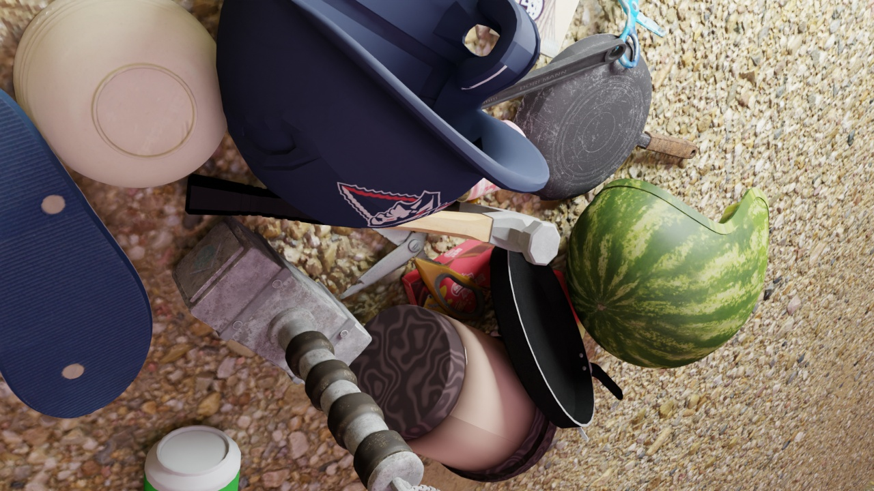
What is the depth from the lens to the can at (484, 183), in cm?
64.0
